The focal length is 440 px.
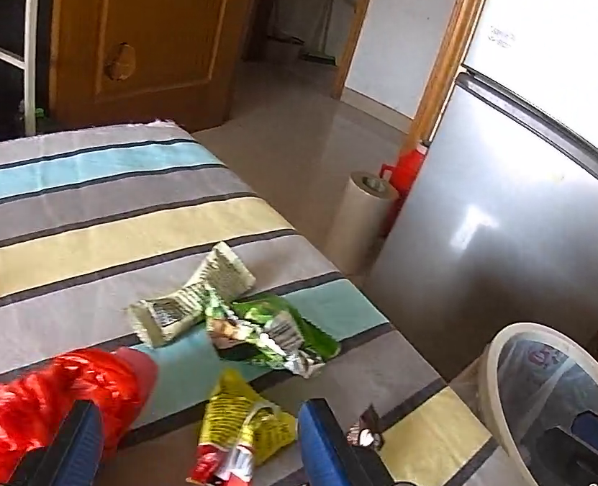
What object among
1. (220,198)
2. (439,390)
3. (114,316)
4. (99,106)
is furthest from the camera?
(99,106)

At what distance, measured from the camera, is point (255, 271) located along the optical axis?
0.285 metres

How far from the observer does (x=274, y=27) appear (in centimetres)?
307.4

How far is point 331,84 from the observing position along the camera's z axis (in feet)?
9.850

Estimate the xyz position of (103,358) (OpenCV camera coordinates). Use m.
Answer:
(-0.069, 0.041, 0.143)

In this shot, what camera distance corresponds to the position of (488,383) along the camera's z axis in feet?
1.096

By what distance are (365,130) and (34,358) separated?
2309 mm

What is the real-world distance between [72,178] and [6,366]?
0.601ft

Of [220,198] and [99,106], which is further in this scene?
[99,106]

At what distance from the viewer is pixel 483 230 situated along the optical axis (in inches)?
31.39

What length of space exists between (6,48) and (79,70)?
0.744ft

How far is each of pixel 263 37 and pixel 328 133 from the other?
131.3 cm

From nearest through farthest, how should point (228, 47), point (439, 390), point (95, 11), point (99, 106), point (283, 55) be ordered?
point (439, 390), point (95, 11), point (99, 106), point (228, 47), point (283, 55)

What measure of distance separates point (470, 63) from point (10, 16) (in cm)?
110.4

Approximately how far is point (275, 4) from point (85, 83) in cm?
229.5

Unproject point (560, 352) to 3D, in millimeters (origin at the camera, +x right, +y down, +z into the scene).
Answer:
(308, 111, 435)

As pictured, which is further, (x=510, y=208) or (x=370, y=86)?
(x=370, y=86)

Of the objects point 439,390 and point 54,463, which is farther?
point 439,390

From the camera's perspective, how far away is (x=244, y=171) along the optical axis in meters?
1.513

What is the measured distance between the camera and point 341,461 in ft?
0.285

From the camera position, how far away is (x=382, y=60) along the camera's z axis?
2456 millimetres

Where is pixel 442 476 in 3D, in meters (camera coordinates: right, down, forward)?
(0.082, 0.118, 0.204)

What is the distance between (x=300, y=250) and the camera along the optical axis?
0.321 metres
